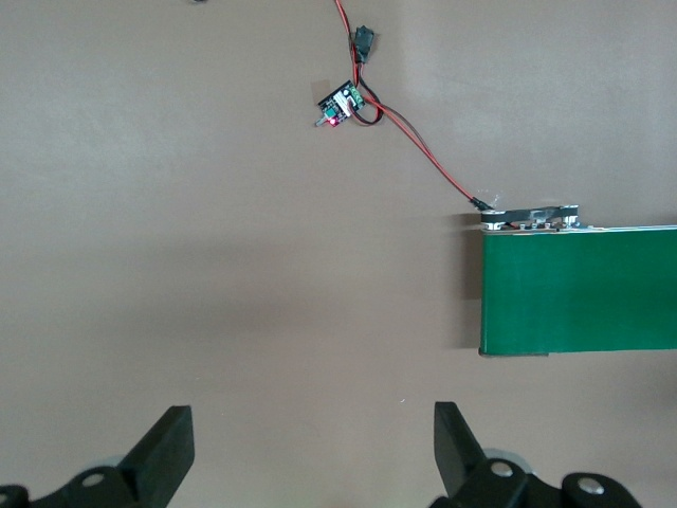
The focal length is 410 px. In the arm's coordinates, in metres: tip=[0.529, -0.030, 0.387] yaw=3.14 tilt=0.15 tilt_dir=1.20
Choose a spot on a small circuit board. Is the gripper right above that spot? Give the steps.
Small circuit board: at (343, 103)
Spot straight below the gripper: (349, 238)
Offset right in the image: about -0.005 m
Offset up in the image: about 0.170 m
Image right, in the arm's axes = (cos(yaw), sin(yaw)) = (cos(3.14), sin(3.14)) = (-1.000, 0.002)
Image up, in the arm's axes = (-sin(yaw), cos(yaw)) = (-0.002, -1.000)
Move = offset right * image right + offset up * image up = -0.005 * (-1.000, 0.002) + 0.170 * (-0.002, -1.000) = (0.005, -0.170) m
New position = tip + move = (0.529, -0.030) + (0.005, -0.170) = (0.534, -0.200) m
Distance to move = sqrt(0.005^2 + (-0.170)^2) = 0.170 m
Lined up (within 0.02 m)? 0.170 >= 0.02, so no
